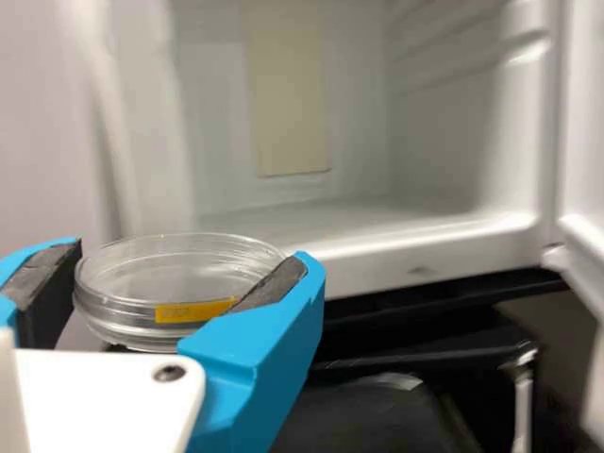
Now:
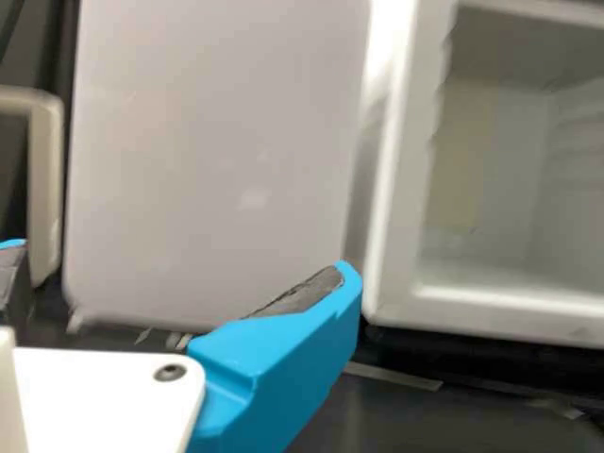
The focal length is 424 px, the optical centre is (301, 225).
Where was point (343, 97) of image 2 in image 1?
[38, 15]
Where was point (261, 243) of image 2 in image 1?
out of view
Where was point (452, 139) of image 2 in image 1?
[280, 64]
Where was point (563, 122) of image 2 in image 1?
[397, 19]
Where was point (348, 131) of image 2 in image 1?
[61, 65]
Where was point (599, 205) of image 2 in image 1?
[446, 109]
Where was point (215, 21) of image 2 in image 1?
out of view
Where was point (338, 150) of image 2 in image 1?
[53, 96]
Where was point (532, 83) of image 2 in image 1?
out of view
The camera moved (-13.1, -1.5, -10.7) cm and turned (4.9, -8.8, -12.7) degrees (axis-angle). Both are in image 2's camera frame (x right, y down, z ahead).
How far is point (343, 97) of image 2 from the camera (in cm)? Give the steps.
Match in image 1: (38, 15)
Lens distortion: small
With the camera's turn undone = (38, 15) rotated by (-4.9, 8.8, 12.7) degrees = (170, 31)
Parallax in x = 170 − 343 = -173 px
Pixels from centre = 170 − 301 = -131 px
Depth = (focal length × move right − pixels from centre × move ahead) / parallax = (424 × (-13.1) − (-131) × (-10.7)) / (-173) = (-5554.4 − 1401.7) / (-173) = -6956.1 / (-173) = 40.2 cm
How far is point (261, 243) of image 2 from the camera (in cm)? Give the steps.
Match in image 1: out of view, so can't triangulate
Estimated depth ≈ 41.7 cm
